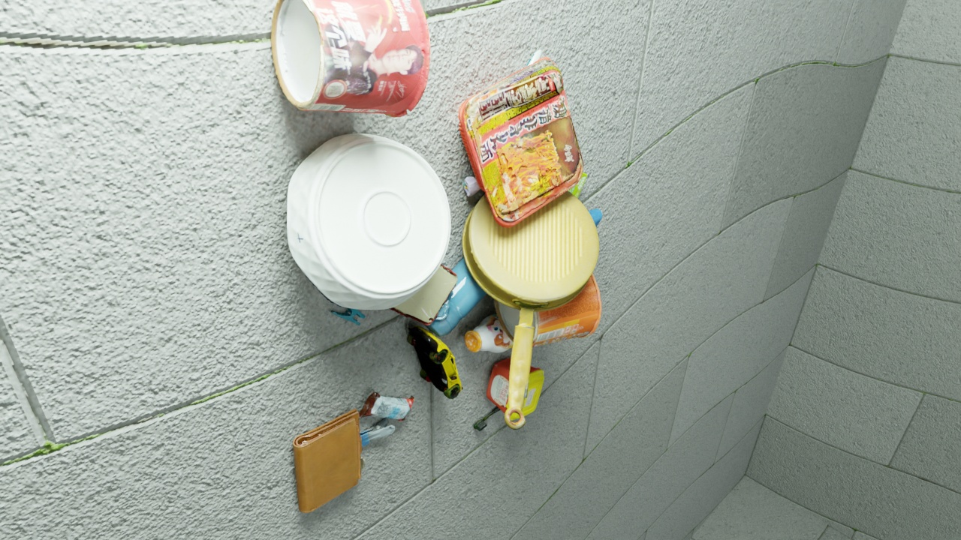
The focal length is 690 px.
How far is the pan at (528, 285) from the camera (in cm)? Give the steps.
Edges: (470, 212), (523, 426)
True size ≈ 31.1 cm
Apparent size = √((523 - 470)² + (426 - 212)²) = 220 px
Distance = focal length · true size / apparent size = 690 · 31.1 / 220 = 97.5 cm
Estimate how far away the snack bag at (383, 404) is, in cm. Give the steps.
Edges: (363, 403), (411, 408)
True size ≈ 7.1 cm
Apparent size = √((411 - 363)² + (408 - 403)²) = 48 px
Distance = focal length · true size / apparent size = 690 · 7.1 / 48 = 102.1 cm
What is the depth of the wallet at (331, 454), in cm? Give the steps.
Edges: (355, 409), (300, 511)
True size ≈ 16.4 cm
Apparent size = √((355 - 300)² + (511 - 409)²) = 116 px
Distance = focal length · true size / apparent size = 690 · 16.4 / 116 = 97.6 cm
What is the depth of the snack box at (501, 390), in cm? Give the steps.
Edges: (488, 379), (540, 394)
True size ≈ 9.6 cm
Apparent size = √((540 - 488)² + (394 - 379)²) = 54 px
Distance = focal length · true size / apparent size = 690 · 9.6 / 54 = 122.7 cm
